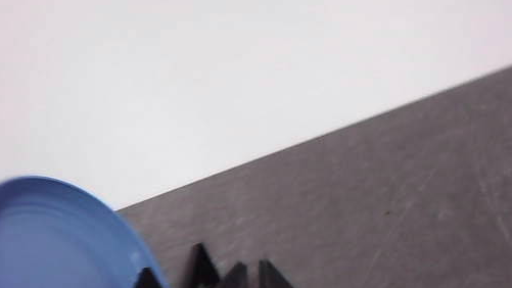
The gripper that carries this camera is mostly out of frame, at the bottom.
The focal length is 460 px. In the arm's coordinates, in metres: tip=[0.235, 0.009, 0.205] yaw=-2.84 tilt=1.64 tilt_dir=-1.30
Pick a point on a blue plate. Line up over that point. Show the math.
Blue plate: pixel (52, 282)
Where the gripper would land: below the image
Offset right in the image ≈ -0.192 m
Offset up in the image ≈ 0.211 m
Image right, in the arm's axes = (cos(yaw), sin(yaw)) = (cos(-2.84), sin(-2.84)) = (-0.955, -0.297)
Image up, in the arm's axes = (-sin(yaw), cos(yaw)) = (0.297, -0.955)
Move = offset right · image right + offset up · image up = -0.192 · (-0.955, -0.297) + 0.211 · (0.297, -0.955) = (0.246, -0.144) m
Goal = tip + move = (0.235, 0.009) + (0.246, -0.144) = (0.481, -0.135) m
Length of the move = √(0.246² + (-0.144)²) = 0.285 m
Already lined up (within 0.02 m)? 0.285 ≥ 0.02, so no
